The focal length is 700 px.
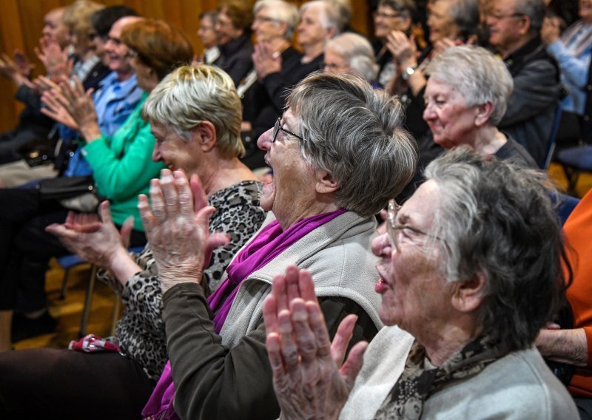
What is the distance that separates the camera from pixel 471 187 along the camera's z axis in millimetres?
1174

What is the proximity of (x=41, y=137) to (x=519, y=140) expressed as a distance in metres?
3.21

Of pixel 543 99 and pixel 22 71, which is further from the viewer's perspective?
pixel 22 71

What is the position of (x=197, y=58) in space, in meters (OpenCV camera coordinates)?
(-0.83, -1.28, 5.93)

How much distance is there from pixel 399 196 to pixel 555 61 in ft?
3.69

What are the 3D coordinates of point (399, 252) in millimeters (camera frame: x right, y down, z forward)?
(183, 76, 1249)

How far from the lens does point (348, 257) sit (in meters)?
1.51

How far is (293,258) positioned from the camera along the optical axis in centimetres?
153

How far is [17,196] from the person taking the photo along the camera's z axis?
3314mm

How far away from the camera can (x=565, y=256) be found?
1.19m

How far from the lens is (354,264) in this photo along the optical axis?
151cm

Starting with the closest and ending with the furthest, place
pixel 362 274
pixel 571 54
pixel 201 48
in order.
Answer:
pixel 362 274 < pixel 571 54 < pixel 201 48

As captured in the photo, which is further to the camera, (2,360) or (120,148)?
(120,148)

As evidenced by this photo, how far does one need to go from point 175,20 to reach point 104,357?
5632 mm

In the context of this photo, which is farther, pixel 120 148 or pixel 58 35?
pixel 58 35

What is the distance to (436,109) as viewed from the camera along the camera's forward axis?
2.56 meters

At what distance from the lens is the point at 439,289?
47.1 inches

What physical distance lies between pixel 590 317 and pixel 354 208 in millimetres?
591

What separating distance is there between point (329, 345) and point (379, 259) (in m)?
0.45

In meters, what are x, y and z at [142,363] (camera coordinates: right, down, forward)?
(-0.43, 0.43, 1.96)

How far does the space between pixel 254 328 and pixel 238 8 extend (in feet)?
13.9

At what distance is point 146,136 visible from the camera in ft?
9.33

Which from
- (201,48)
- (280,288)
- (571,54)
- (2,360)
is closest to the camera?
(280,288)
